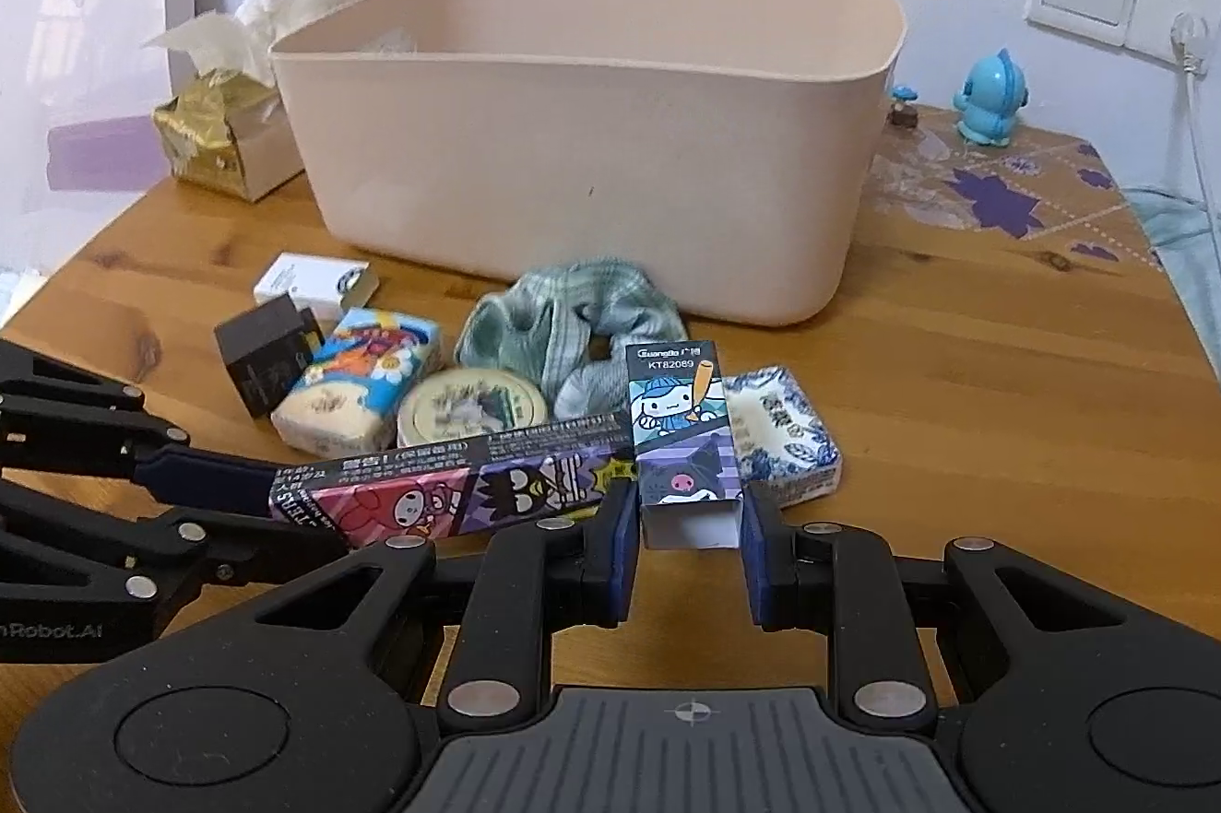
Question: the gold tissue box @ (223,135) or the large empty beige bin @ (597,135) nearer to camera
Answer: That would be the large empty beige bin.

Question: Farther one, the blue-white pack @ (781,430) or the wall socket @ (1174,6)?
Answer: Looks like the wall socket.

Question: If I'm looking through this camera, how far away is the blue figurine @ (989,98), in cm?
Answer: 43.8 cm from the camera.

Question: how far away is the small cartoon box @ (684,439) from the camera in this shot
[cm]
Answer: The small cartoon box @ (684,439) sits about 14.4 cm away.

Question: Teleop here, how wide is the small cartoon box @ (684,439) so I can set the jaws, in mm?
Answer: roughly 21 mm

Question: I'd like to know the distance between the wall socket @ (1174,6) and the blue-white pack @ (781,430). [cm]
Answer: Approximately 49.0 cm.

